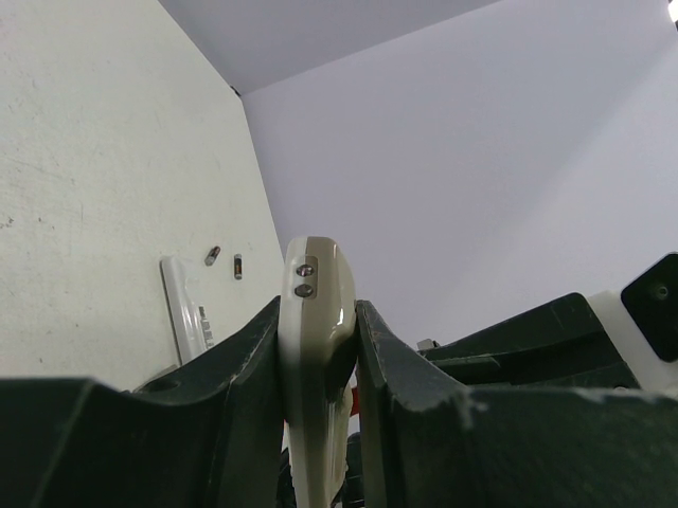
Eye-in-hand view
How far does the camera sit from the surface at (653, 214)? About 31.4 in from the camera.
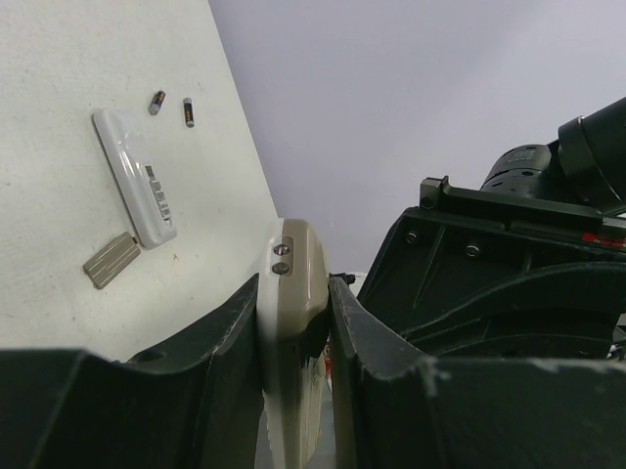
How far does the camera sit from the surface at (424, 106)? About 29.6 in from the camera.
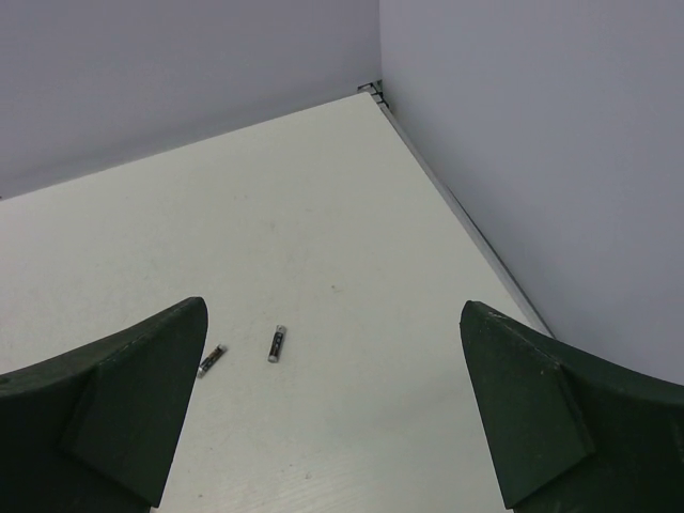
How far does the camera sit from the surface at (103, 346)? About 3.8 in from the camera.
